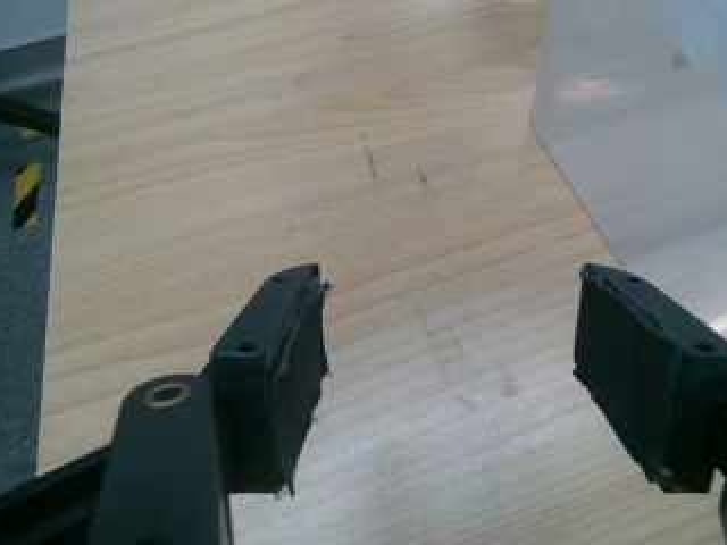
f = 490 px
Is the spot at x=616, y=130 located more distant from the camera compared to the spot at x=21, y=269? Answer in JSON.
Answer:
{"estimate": false}
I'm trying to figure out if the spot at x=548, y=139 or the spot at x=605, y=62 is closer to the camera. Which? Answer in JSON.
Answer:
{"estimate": "spot at x=605, y=62"}
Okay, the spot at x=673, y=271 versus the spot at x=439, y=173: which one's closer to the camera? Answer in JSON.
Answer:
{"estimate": "spot at x=673, y=271"}
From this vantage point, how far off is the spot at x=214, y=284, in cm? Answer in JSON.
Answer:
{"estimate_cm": 20.8}
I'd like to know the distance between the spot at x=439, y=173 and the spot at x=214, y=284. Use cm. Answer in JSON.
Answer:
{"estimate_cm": 10.9}
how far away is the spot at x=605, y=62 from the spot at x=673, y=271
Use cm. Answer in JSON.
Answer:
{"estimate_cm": 7.5}
